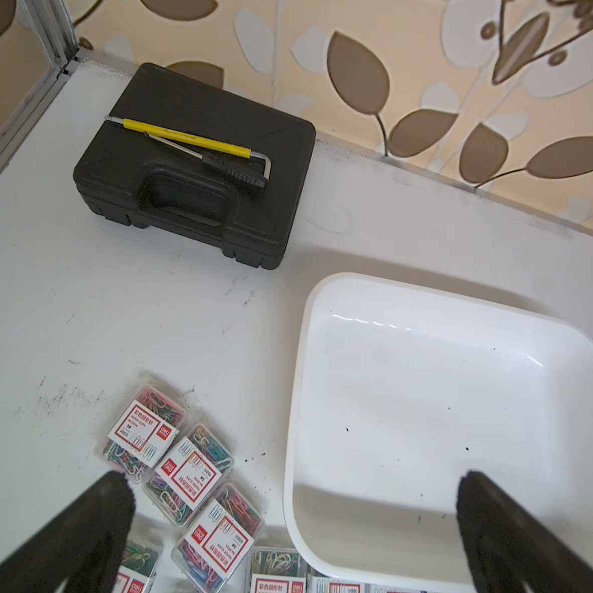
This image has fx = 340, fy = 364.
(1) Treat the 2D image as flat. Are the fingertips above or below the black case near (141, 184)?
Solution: In the 2D image, the fingertips are below the black case near (141, 184).
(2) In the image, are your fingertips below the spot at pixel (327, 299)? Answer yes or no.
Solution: Yes.
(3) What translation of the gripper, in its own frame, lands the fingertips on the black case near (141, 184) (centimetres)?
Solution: Move 16.3cm left, 3.0cm up and 30.5cm forward.
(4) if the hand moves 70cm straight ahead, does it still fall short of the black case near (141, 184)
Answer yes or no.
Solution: No.
